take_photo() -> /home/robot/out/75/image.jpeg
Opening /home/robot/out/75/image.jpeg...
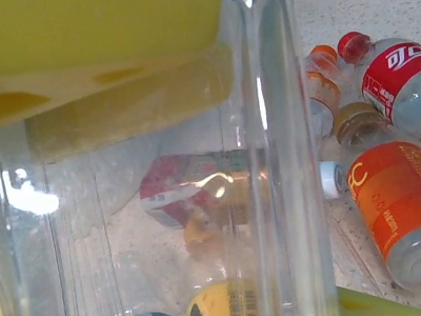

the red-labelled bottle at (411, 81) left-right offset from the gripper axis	right: 18 centimeters
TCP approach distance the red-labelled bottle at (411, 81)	23 centimeters
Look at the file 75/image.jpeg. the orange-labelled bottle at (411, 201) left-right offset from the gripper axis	right: 14 centimeters
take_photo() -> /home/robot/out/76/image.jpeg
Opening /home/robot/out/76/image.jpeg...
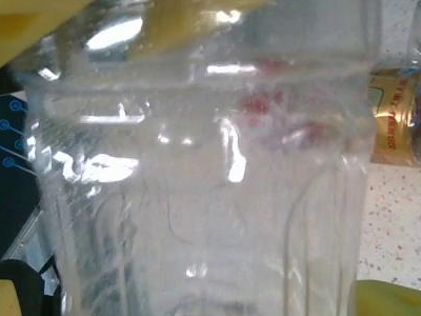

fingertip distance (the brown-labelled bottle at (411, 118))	21 centimeters
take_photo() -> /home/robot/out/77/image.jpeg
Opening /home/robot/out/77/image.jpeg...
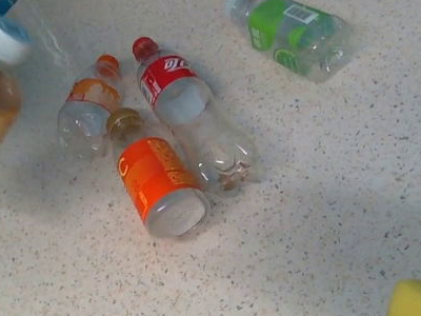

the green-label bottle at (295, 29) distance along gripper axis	35 centimeters
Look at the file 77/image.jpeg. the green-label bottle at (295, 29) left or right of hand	right
